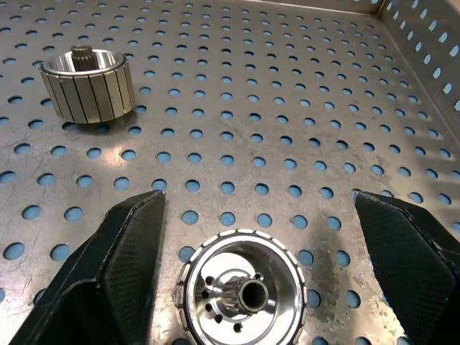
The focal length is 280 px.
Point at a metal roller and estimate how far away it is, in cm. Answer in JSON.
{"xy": [88, 84], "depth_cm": 11.4}
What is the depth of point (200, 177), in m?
0.13
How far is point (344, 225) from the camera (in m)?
0.12
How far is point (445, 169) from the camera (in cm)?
14.8
